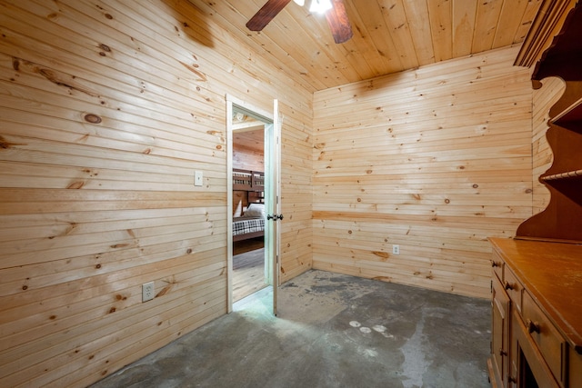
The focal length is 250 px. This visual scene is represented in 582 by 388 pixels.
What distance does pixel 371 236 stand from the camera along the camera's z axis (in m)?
3.29

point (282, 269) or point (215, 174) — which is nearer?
point (215, 174)

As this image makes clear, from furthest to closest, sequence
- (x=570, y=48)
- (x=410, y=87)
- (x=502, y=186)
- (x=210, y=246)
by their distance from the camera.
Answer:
(x=410, y=87)
(x=502, y=186)
(x=210, y=246)
(x=570, y=48)

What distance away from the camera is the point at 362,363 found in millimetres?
1657

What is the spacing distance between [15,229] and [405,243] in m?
3.36

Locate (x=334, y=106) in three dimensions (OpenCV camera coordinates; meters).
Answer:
(0.63, -1.26, 3.59)

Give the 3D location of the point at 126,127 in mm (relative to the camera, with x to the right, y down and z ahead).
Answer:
(-1078, -436, 1629)

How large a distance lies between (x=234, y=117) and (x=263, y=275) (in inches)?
103

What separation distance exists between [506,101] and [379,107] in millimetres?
1276

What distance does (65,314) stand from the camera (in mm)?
1374

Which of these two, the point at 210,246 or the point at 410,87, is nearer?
the point at 210,246

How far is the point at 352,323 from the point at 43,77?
2666 mm

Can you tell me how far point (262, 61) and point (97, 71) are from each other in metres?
1.72

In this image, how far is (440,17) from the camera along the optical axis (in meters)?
2.18

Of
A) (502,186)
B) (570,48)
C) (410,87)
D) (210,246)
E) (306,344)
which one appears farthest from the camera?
(410,87)

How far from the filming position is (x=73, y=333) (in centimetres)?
140

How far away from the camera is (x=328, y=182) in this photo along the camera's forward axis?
143 inches

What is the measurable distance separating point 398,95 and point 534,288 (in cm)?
290

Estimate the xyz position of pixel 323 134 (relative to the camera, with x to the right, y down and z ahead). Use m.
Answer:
(0.48, -0.87, 3.67)

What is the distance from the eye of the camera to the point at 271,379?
153 cm

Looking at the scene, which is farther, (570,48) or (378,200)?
(378,200)

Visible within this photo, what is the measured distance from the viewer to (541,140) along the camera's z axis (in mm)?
2225

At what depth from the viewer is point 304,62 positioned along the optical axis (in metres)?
2.94
